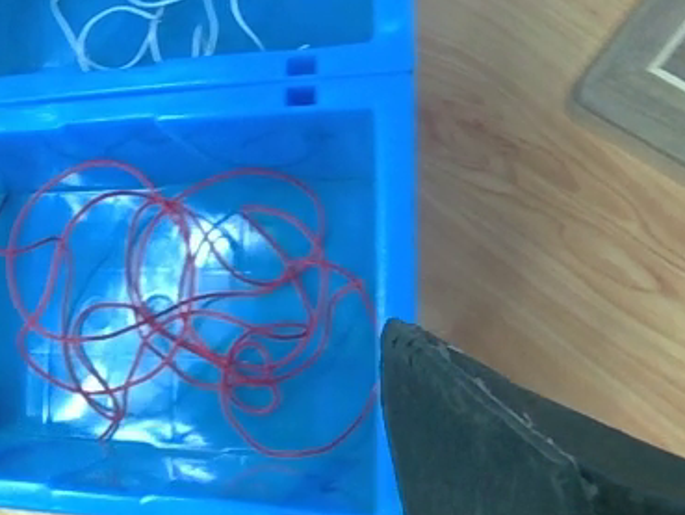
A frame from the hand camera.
| lens-to-point [56, 393] distance | 38.4 cm |
| point [86, 207] distance to camera | 39.0 cm |
| depth reading for point [611, 199] | 36.7 cm |
| viewer distance to point [535, 12] | 37.8 cm |
| camera range to point [212, 257] | 38.0 cm |
| Distance (point [348, 447], point [212, 257]) | 10.6 cm |
